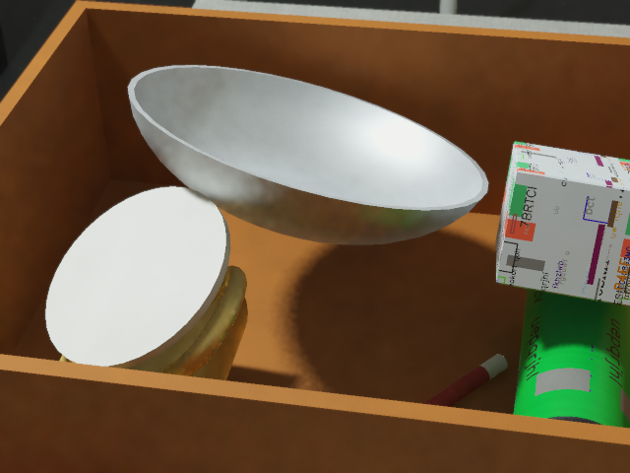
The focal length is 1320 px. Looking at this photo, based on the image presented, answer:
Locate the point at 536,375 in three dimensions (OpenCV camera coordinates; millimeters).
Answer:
(100, 63, 594)

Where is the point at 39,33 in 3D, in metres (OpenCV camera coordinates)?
(-0.513, -0.377, 2.456)

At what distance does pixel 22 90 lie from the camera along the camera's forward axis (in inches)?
26.43

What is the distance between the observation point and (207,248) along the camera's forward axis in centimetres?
56.8

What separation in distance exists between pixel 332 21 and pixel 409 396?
0.696 feet

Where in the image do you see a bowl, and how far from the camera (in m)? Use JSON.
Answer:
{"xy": [302, 155], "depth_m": 0.703}

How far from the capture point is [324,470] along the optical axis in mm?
501

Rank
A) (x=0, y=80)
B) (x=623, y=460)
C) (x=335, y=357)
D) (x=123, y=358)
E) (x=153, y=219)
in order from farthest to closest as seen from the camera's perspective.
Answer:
(x=0, y=80), (x=335, y=357), (x=153, y=219), (x=123, y=358), (x=623, y=460)

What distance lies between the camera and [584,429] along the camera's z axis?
469mm

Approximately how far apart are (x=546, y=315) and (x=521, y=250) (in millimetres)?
55

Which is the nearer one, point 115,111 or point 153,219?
point 153,219

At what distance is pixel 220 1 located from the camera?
3.308ft

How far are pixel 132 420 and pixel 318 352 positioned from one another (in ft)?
0.621

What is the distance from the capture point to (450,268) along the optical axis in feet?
2.404

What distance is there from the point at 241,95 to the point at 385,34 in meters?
0.085

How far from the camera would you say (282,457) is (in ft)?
1.645

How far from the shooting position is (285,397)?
1.595 feet
